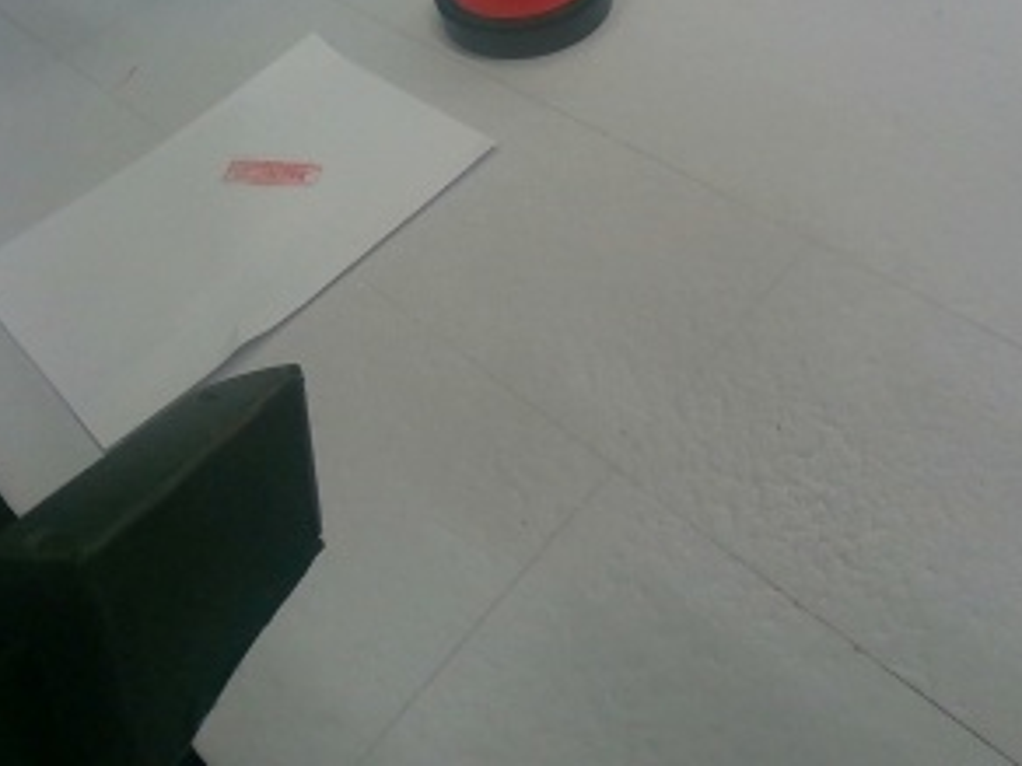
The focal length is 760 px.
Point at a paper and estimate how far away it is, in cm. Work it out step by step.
Position in the image: (176, 264)
Endpoints: (35, 360), (400, 94)
Span in the image = √((400 - 35)² + (360 - 94)²) = 452 px
True span ≈ 14.5 cm
Depth = focal length · true span / span in the image = 760 · 14.5 / 452 = 24.4 cm
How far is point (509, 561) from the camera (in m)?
0.182
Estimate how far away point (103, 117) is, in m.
0.287
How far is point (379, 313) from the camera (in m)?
0.225
